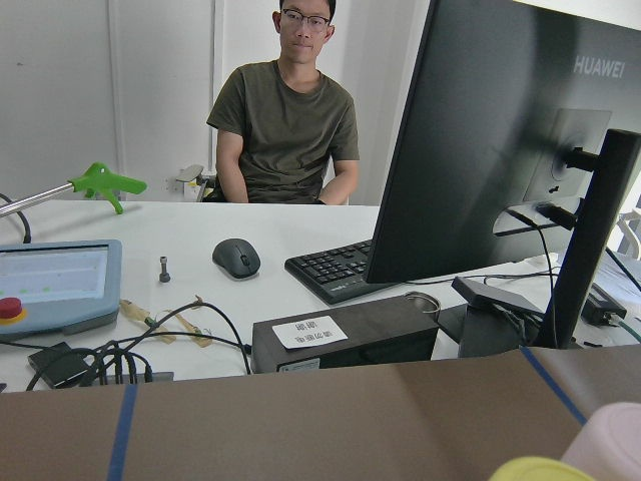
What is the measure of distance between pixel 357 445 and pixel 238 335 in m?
0.31

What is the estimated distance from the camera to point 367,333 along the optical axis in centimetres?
57.3

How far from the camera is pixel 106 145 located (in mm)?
2117

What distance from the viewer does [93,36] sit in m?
1.92

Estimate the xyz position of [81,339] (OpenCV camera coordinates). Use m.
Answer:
(-0.312, 0.130, 0.601)

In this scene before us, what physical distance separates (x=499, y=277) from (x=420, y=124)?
52.8 cm

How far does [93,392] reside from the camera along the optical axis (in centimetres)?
39.1

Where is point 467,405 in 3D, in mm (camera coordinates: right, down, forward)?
(135, 154, 428)

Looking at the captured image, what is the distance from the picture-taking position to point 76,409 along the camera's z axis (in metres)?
0.37

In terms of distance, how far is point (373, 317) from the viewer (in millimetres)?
608

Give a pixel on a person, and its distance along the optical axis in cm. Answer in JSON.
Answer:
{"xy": [284, 131], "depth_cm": 154.4}

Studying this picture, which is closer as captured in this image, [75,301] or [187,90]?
[75,301]

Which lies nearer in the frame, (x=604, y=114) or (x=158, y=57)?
(x=604, y=114)

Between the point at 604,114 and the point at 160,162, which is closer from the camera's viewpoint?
the point at 604,114

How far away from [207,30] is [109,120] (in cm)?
59.3

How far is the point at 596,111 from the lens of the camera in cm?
57.8

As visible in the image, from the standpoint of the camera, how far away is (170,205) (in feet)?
3.35

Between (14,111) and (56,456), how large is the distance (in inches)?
82.62
